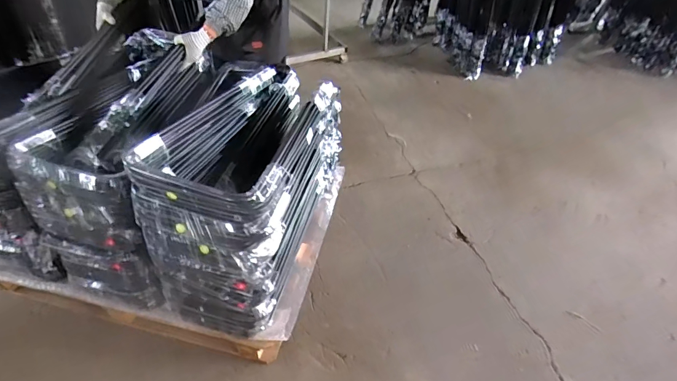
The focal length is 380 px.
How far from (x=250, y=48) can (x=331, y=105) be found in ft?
1.61

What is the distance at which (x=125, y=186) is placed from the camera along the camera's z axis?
3.281 ft

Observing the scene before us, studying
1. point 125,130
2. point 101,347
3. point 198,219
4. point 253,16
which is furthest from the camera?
point 253,16

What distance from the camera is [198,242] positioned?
0.98 m

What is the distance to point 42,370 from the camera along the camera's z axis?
4.453ft

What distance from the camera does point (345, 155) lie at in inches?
87.38

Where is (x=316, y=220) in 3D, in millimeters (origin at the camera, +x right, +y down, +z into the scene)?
(-95, 129, 1642)

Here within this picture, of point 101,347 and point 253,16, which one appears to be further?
point 253,16

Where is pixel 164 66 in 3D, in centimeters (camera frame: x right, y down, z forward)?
(-59.8, -42.5, 133.8)

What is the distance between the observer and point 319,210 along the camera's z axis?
167.9 centimetres

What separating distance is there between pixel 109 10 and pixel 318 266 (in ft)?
4.08

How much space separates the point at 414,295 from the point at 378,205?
0.56 meters

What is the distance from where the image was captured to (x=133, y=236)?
1.13m

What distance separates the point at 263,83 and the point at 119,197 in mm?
724

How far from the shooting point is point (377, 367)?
1.36m

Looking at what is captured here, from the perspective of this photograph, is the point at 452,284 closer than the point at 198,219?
No

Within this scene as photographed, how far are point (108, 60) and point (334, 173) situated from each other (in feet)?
3.30

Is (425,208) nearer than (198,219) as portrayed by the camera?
No

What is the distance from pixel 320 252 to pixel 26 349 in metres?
1.16

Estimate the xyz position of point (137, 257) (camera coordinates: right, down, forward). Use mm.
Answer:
(-621, 209, 1171)

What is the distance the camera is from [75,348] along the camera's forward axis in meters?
1.43

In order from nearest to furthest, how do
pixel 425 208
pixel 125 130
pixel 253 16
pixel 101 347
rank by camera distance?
1. pixel 125 130
2. pixel 101 347
3. pixel 253 16
4. pixel 425 208

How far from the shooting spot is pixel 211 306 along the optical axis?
117.2 centimetres
